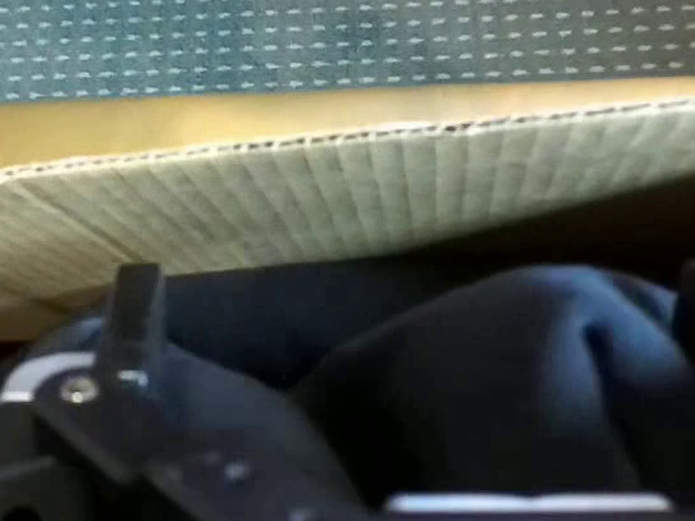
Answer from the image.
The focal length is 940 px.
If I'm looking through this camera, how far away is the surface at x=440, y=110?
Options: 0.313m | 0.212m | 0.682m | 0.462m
0.212m
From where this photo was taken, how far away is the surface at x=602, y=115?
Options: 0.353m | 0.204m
0.204m
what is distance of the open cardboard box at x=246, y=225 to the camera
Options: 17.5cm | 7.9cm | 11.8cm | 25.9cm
25.9cm
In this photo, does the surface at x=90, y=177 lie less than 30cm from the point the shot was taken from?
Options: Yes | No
Yes
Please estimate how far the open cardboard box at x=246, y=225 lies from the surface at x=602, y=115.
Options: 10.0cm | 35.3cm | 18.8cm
10.0cm
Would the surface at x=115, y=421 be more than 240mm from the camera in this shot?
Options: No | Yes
No
